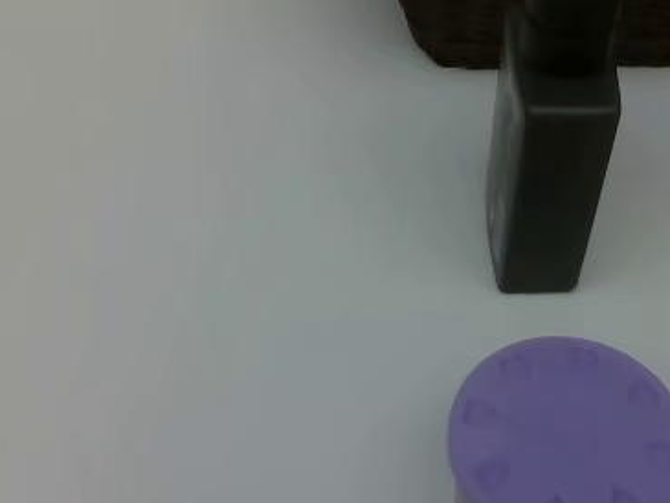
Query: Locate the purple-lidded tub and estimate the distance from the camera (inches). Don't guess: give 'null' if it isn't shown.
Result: (566,448), 13.4 in
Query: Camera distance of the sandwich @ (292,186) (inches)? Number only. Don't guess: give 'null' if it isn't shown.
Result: null
